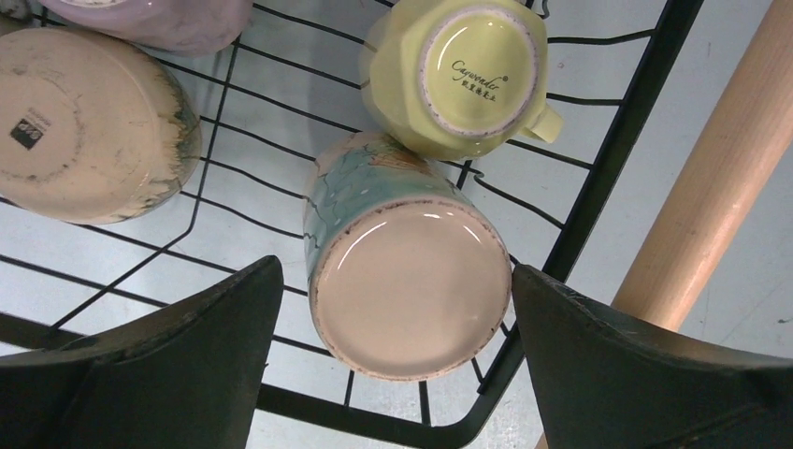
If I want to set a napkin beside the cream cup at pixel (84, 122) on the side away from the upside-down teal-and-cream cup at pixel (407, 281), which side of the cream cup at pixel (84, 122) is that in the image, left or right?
Left
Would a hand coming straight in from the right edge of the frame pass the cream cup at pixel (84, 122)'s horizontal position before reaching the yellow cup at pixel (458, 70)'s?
No
